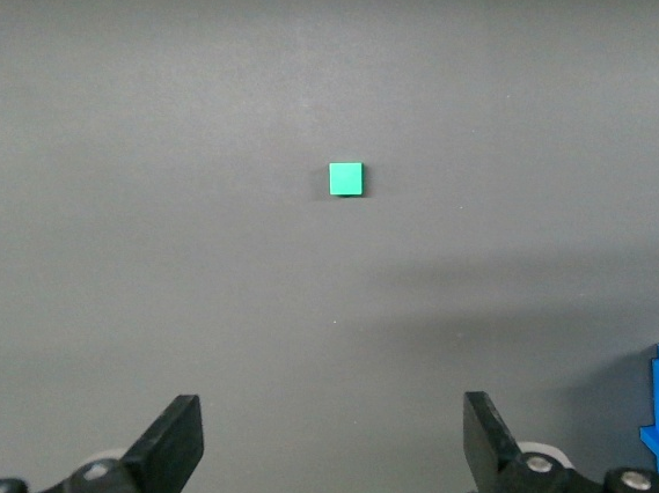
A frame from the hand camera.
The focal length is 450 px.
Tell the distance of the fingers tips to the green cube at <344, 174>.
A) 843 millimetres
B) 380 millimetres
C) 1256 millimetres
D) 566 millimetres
B) 380 millimetres
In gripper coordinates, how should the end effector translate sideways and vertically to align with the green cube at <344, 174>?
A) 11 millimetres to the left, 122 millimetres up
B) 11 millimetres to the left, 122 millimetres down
A) 11 millimetres to the left, 122 millimetres up
